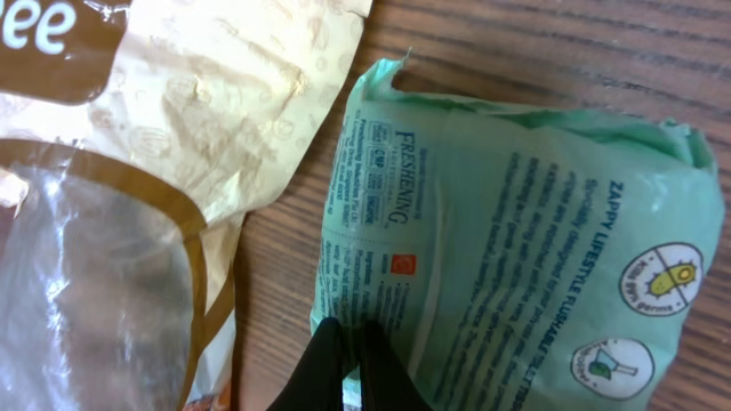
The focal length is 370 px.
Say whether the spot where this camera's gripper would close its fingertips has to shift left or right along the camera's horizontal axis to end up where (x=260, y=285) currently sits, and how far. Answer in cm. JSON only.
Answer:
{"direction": "left", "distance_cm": 3.4}

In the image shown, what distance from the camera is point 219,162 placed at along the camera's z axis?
86mm

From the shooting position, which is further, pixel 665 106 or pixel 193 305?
pixel 193 305

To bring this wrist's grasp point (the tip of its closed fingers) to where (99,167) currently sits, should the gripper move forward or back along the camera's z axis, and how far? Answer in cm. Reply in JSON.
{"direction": "back", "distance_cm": 2.2}

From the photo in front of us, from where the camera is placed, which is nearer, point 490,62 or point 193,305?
point 490,62

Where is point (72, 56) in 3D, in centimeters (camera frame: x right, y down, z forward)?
(-5.4, -2.8, 6.9)

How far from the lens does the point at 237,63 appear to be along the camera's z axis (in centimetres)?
7.8

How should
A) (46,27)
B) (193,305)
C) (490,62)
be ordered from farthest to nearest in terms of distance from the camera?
(193,305) → (490,62) → (46,27)

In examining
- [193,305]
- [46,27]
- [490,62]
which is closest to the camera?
[46,27]

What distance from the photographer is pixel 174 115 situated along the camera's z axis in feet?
0.249

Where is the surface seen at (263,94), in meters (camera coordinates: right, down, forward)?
(-0.022, -0.025, 0.083)

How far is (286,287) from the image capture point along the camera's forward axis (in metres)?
0.121

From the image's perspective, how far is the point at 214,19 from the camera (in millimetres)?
75

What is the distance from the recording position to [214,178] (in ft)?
0.285

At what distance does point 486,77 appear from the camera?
0.298ft

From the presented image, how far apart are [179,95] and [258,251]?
0.201 ft

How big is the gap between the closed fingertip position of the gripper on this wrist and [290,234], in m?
0.041

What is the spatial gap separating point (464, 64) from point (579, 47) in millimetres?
25

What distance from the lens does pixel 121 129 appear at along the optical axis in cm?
7.2

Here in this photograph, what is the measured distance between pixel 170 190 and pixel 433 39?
7.3cm

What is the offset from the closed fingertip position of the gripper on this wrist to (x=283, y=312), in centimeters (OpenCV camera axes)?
(-2.6, 0.1, 2.9)

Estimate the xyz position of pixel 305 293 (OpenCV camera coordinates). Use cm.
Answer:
(-1.8, 2.9, 11.9)

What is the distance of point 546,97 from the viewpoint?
87mm

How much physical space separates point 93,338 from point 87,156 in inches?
1.83

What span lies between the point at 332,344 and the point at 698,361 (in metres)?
0.085

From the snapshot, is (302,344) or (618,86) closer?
(618,86)

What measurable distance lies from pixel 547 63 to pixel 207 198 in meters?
0.087
